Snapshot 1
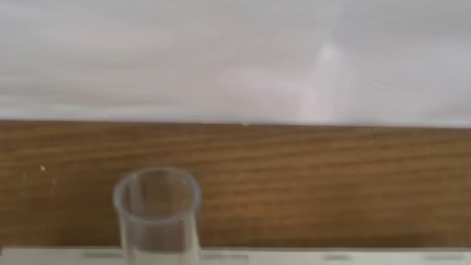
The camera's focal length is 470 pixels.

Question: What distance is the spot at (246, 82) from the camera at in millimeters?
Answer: 275 mm

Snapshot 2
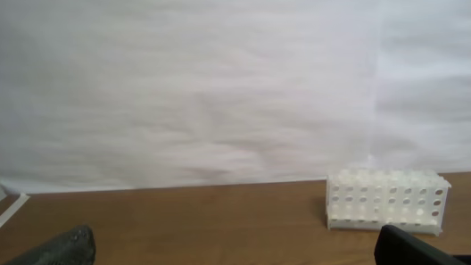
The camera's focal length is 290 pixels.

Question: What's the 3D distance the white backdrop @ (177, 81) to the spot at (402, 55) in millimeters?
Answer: 478 mm

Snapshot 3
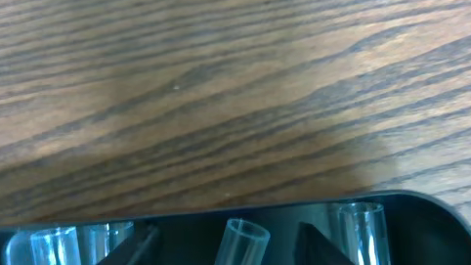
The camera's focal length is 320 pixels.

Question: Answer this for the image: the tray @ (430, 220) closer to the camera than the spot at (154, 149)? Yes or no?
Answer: yes

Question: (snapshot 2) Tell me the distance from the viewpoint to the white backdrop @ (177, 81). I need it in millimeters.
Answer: 627 mm

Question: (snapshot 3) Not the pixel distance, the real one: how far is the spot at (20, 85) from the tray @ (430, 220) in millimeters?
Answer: 176 mm

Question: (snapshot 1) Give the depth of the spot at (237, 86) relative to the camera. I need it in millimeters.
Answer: 276 mm

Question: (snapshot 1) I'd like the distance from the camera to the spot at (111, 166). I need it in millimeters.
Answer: 260 mm

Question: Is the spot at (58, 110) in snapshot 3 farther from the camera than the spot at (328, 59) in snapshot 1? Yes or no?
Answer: no

